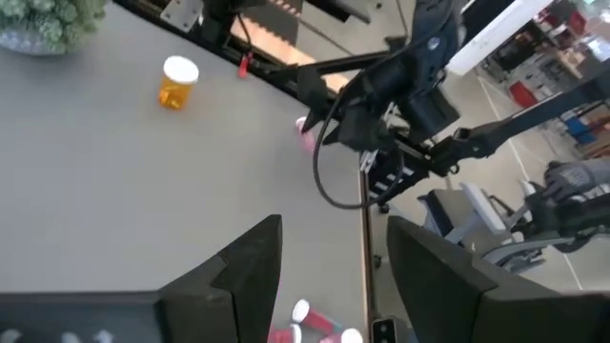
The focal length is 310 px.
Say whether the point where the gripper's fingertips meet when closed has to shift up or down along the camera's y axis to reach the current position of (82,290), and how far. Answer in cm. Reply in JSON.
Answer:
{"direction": "down", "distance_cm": 9.3}

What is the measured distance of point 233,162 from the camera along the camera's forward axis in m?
0.467

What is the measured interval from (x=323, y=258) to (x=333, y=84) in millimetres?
433

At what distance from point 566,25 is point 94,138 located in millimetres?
5938

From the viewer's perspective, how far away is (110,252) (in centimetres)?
32.2

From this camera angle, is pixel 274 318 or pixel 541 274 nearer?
pixel 274 318

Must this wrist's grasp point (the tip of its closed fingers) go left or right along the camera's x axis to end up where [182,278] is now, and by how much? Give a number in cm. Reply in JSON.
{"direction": "left", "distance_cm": 3.6}

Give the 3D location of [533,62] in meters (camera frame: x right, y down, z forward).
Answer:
(3.496, -1.734, 4.730)

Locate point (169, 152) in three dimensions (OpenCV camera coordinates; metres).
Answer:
(-0.188, -0.029, 0.418)

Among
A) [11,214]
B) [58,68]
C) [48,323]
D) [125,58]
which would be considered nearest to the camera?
[48,323]

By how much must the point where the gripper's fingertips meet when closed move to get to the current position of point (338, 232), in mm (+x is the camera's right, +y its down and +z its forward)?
(41, 78, 401)

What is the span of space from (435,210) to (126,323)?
5.174ft

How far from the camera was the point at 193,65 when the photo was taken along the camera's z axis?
0.435 meters

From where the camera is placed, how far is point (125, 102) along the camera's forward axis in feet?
1.381

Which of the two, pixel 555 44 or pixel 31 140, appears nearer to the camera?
pixel 31 140

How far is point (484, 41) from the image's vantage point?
3711mm

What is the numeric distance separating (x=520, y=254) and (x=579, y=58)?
473.2 cm

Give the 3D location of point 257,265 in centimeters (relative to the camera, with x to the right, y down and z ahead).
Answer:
(-1.2, 2.1, 7.3)

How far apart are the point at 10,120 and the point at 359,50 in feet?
9.669

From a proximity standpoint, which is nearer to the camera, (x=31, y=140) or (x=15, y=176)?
(x=15, y=176)

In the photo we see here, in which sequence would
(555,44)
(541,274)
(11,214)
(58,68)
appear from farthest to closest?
(555,44) > (541,274) > (58,68) > (11,214)

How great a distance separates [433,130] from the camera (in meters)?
0.427

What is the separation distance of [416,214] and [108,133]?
1.667m

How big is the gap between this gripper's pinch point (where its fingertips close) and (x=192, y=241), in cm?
31.1

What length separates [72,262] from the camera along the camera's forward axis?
30.0cm

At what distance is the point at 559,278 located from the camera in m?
2.488

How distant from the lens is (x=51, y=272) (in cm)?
28.8
